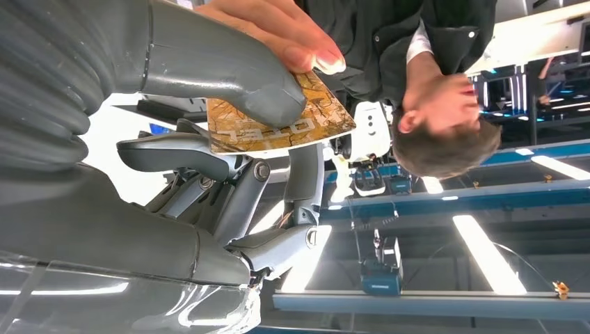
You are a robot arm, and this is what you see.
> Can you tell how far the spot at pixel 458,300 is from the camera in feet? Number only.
6.8
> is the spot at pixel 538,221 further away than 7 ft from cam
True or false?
true
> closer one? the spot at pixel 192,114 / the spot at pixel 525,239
spot at pixel 192,114
